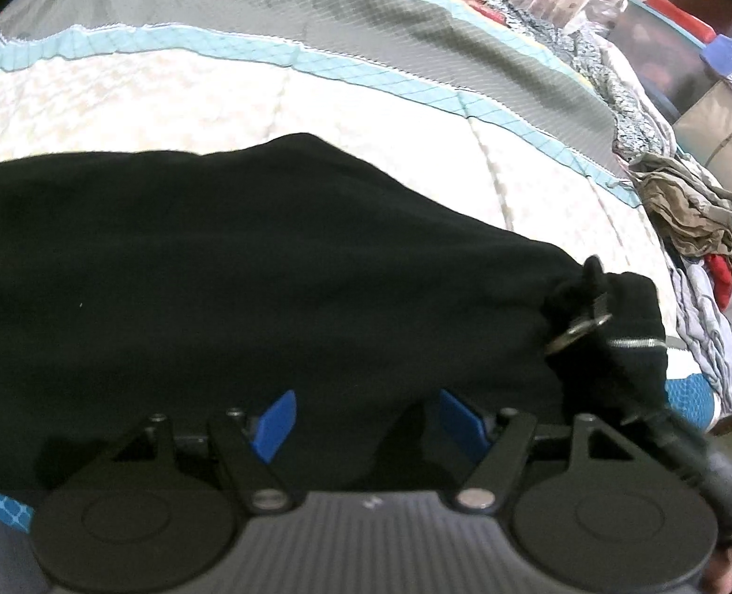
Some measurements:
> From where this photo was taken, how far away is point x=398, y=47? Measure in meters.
about 0.427 meters
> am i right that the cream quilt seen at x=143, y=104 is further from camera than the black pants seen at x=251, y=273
yes
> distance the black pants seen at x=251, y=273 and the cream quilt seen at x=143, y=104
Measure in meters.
about 0.197 meters
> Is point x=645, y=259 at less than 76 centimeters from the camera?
yes
